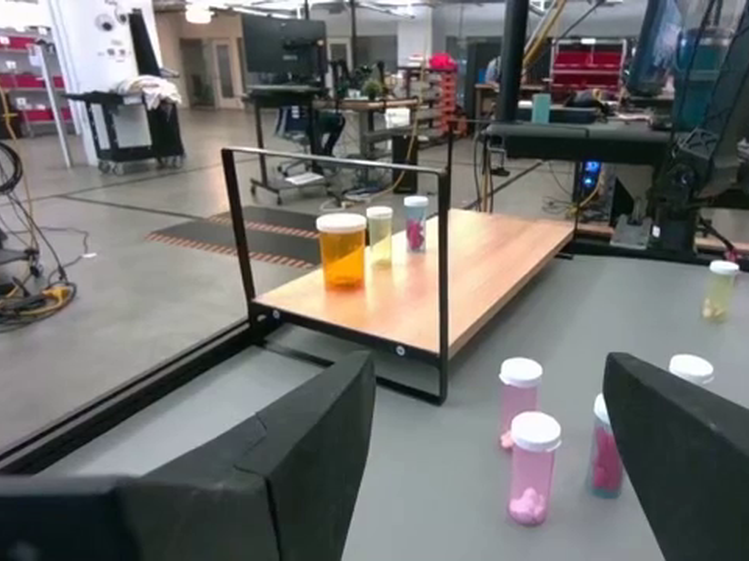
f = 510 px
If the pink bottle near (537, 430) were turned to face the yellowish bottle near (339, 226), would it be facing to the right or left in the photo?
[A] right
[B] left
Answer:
B
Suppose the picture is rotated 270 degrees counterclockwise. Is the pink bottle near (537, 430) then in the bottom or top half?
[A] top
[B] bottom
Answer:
B
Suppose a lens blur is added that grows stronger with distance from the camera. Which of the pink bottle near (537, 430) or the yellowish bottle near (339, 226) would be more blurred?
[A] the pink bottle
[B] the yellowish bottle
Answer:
B
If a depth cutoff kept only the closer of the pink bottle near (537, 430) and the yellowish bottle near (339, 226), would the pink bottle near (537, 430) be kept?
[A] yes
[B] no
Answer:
A
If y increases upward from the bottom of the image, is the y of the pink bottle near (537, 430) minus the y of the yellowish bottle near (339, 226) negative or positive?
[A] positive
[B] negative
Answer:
B
